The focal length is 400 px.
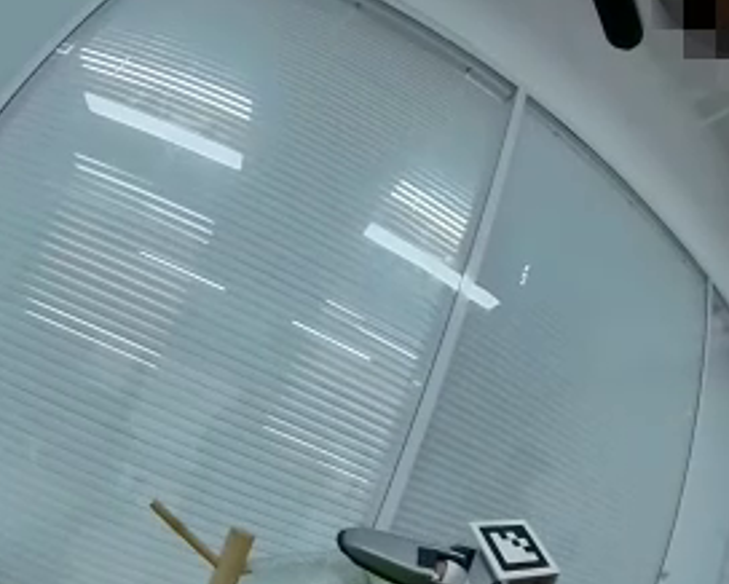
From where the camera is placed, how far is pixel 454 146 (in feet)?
3.590

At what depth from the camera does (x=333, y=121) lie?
975 mm

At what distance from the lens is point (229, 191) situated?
0.821m

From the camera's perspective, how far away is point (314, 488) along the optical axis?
68.9 centimetres

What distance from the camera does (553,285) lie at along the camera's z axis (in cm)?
107.2

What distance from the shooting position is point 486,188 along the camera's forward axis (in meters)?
1.086

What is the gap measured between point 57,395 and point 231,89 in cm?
74.4

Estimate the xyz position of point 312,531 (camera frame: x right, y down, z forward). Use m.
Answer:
(-0.095, 0.444, 0.659)

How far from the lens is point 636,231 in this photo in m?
1.326

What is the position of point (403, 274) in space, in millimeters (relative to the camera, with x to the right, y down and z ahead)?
(84, -39, 907)

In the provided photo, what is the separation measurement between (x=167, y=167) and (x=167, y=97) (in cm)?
18.6

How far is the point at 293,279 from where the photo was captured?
81.0cm

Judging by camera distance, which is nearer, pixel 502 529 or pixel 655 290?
pixel 502 529

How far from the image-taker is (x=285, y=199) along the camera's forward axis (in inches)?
33.90

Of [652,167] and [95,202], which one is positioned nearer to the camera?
[95,202]

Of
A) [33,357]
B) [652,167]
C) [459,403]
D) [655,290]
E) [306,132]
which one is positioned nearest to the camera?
[33,357]

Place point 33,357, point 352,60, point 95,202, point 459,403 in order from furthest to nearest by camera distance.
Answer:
point 352,60
point 459,403
point 95,202
point 33,357

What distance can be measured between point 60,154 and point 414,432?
3.020 feet

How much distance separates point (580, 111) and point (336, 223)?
42.74 inches

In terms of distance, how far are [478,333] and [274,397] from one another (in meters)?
0.487

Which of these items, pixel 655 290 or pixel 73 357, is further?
pixel 655 290

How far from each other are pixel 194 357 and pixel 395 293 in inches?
17.08

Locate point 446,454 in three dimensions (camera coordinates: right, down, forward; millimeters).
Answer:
(180, 335, 803)
